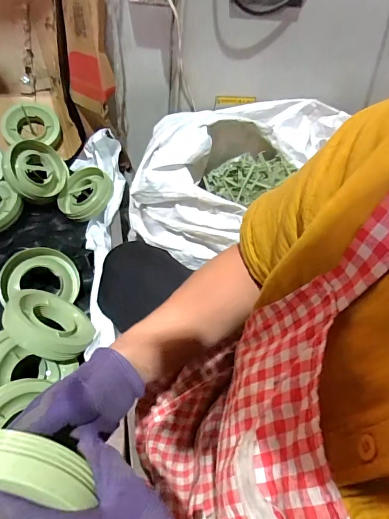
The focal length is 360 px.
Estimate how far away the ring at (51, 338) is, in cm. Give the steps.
Opposite edges: (7, 303), (88, 346)
Physical span: about 14.4 cm
Apparent span = sqrt((88 - 7)^2 + (346 - 303)^2) = 92 px
Distance from the camera = focal length * physical span / apparent span = 360 * 14.4 / 92 = 56.3 cm
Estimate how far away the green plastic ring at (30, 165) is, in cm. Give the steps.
Opposite edges: (2, 171), (68, 171)
Physical span: about 15.3 cm
Apparent span = 68 - 2 = 66 px
Distance from the camera = focal length * physical span / apparent span = 360 * 15.3 / 66 = 83.5 cm
